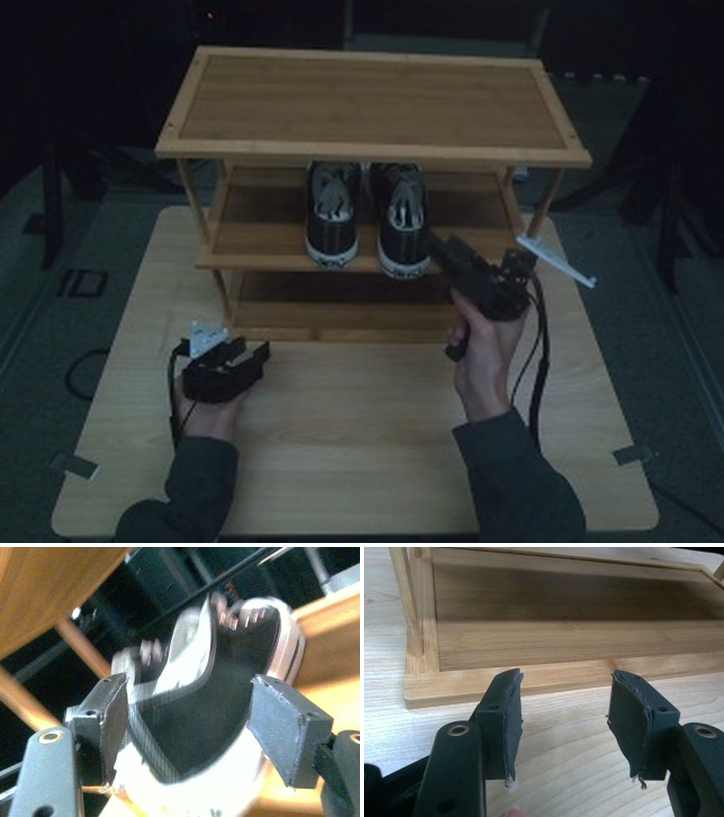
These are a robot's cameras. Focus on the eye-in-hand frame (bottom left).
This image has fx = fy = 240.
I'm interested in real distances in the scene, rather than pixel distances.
How much distance lies between pixel (331, 596) and pixel (270, 568), point to point?
About 136.1 centimetres, straight-line.
Need the closer of pixel (337, 708) and pixel (115, 600) to the camera.
Should be pixel (337, 708).
Given pixel (285, 637) and pixel (132, 583), return the one closer to the camera.
The closer one is pixel (285, 637).
